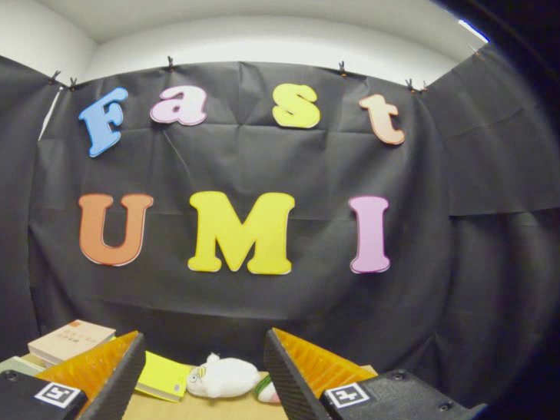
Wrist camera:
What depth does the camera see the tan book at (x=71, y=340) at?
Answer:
roughly 0.382 meters
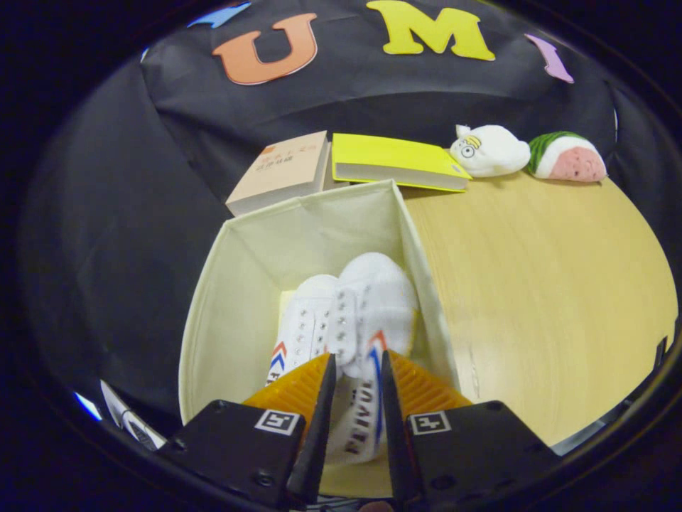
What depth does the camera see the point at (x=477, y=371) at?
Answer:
roughly 0.198 meters
